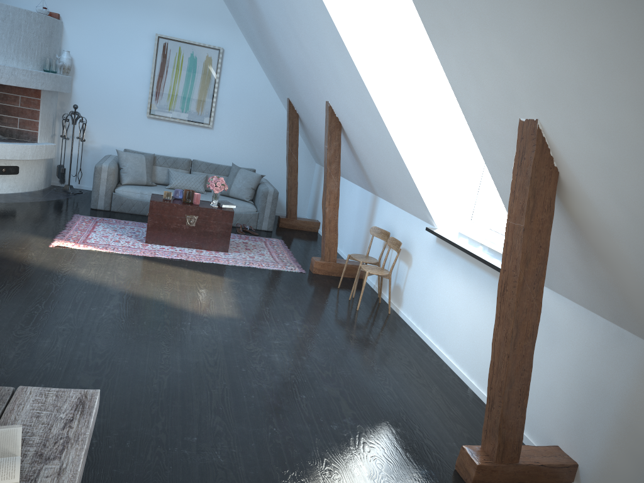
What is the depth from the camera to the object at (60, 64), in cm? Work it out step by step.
Edge pixels: (59, 56), (59, 74)
Physical size parallel to the image plane ≈ 24.1 cm
Size in pixels = 74 − 56 = 18 px
Focal length ≈ 560 px
Distance = focal length × physical size ÷ size in pixels = 560 × 24.1 ÷ 18 = 749.8 cm
